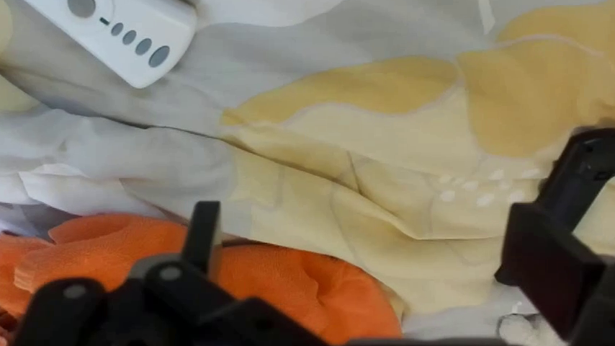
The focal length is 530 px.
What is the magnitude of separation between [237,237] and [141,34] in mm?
187

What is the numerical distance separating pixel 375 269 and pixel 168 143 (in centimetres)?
21.6

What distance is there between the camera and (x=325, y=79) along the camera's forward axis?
0.34 m

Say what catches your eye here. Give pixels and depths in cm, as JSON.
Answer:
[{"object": "large round grey button", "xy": [81, 3], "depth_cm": 27.9}]

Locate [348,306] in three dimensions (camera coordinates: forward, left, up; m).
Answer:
(0.488, -0.037, -0.121)

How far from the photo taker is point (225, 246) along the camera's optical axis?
1.397 ft

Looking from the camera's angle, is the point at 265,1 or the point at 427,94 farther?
the point at 427,94

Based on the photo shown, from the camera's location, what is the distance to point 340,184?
416 mm

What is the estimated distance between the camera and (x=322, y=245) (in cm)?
43.1

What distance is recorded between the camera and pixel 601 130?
0.43m

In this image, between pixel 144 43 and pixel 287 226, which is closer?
pixel 144 43

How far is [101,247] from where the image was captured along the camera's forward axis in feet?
1.18

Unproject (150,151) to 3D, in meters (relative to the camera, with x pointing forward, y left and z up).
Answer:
(0.356, 0.108, 0.015)

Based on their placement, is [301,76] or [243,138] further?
[243,138]

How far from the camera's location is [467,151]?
0.39 m

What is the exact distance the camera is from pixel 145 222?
14.82 inches

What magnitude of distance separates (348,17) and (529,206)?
190 mm

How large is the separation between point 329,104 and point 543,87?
0.15m
